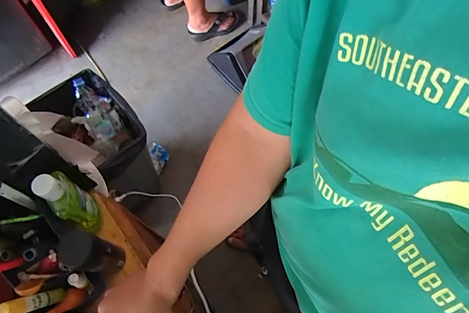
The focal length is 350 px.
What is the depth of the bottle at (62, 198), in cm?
53.8
